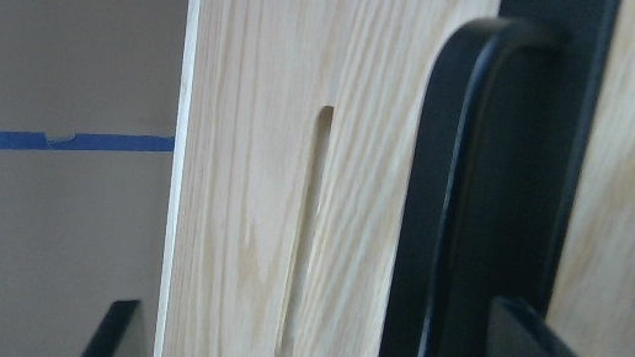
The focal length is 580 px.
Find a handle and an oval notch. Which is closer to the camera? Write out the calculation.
Handle: at (474, 252), depth ≈ 13.6 cm
Oval notch: at (302, 252), depth ≈ 23.9 cm
Comparison: 13.6 < 23.9
Answer: handle
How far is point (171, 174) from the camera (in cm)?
36.7
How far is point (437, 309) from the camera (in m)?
0.14
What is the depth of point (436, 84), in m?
0.14
